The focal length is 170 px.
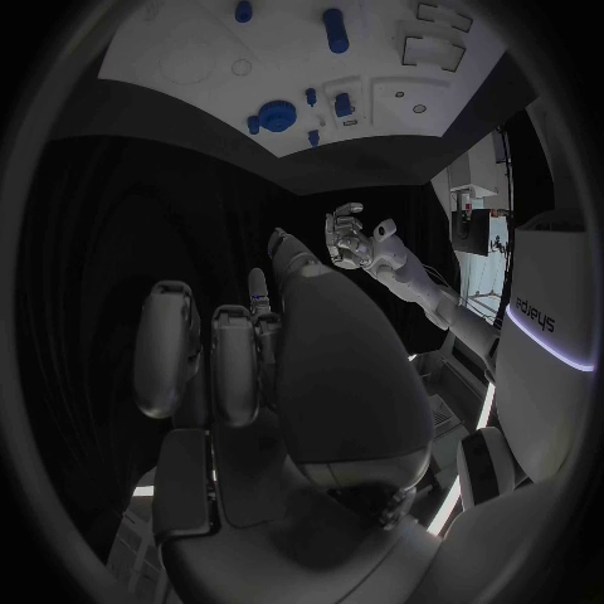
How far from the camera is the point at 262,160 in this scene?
1.266 ft

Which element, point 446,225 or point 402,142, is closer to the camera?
point 402,142

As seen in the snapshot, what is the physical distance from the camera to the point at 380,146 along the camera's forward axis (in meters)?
0.32

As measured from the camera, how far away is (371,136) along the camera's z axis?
0.28 meters

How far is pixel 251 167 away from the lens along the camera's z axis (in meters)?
0.42

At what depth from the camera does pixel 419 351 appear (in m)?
1.28

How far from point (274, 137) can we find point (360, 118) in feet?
0.56

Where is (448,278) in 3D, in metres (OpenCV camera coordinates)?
(1.382, -0.161, 1.183)

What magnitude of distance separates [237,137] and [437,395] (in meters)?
3.52

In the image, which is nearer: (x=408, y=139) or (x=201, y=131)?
(x=201, y=131)

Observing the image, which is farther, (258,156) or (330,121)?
(258,156)

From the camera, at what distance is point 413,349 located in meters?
1.28

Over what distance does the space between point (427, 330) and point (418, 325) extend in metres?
0.13

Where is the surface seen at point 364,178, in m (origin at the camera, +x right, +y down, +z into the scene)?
(0.259, -0.386, 0.567)

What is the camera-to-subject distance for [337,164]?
44.9cm

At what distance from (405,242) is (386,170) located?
0.87 metres

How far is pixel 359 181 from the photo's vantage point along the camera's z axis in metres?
0.61

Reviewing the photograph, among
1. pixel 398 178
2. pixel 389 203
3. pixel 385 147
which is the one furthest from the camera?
pixel 389 203

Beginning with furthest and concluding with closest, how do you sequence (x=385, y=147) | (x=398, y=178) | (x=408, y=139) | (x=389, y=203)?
(x=389, y=203) > (x=398, y=178) > (x=385, y=147) > (x=408, y=139)

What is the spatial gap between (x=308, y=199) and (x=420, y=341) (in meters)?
1.34

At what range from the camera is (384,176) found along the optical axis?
526 millimetres

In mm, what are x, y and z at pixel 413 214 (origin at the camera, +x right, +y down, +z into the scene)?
(920, -552, 1099)

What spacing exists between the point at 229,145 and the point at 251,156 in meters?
0.08
